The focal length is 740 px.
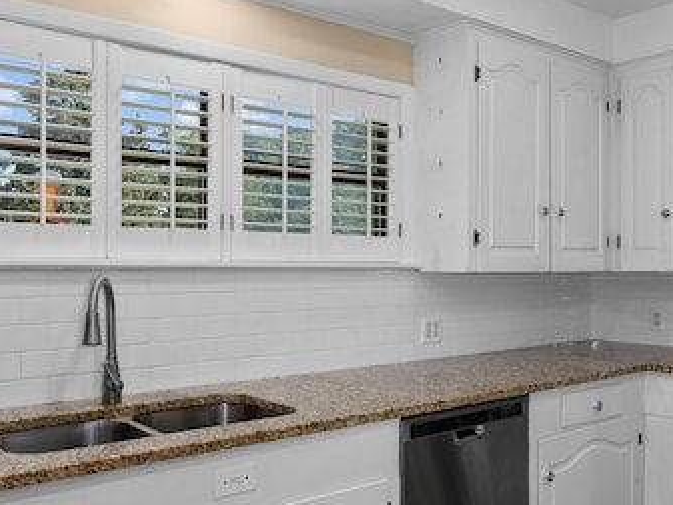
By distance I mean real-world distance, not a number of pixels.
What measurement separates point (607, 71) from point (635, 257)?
0.92 meters

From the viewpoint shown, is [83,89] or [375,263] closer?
[83,89]

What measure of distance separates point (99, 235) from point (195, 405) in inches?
24.1

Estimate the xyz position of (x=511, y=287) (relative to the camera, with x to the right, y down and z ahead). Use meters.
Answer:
(0.85, 0.17, 3.60)

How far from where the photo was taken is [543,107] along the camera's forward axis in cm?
327

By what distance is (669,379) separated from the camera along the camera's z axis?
119 inches

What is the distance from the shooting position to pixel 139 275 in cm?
239

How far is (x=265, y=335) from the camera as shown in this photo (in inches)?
106

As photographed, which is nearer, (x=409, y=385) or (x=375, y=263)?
(x=409, y=385)

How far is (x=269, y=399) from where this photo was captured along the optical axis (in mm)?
2305

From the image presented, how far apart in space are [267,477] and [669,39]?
2.74m

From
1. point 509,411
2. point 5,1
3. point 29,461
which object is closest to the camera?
point 29,461

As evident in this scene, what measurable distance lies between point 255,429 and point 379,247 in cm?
132

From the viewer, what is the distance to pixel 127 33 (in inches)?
91.9

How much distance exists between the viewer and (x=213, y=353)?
2559mm

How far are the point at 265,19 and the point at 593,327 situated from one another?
250 centimetres

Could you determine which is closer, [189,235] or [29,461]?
[29,461]

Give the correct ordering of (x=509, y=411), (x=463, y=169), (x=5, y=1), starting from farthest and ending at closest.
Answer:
(x=463, y=169) > (x=509, y=411) > (x=5, y=1)

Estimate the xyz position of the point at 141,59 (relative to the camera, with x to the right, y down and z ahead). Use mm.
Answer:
(-622, -615, 2383)

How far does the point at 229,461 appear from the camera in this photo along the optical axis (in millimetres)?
1828

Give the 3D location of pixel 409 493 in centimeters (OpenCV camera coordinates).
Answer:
(22, 73, 222)

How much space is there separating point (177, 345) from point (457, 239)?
3.95 ft

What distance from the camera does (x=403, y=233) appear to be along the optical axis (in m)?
3.12
